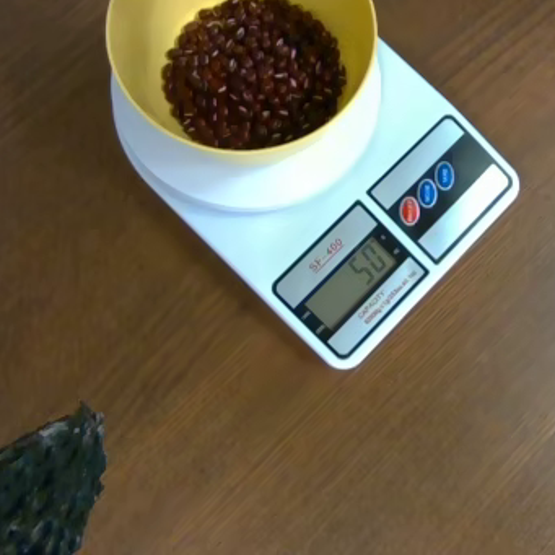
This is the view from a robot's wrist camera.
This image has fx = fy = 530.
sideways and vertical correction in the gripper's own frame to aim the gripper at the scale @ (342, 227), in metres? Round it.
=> left: 0.01 m, down: 0.04 m
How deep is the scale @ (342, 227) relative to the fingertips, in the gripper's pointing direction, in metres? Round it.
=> approx. 0.19 m
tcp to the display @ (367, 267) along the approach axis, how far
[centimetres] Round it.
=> approx. 19 cm
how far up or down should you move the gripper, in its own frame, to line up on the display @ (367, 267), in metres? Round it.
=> down: 0.06 m
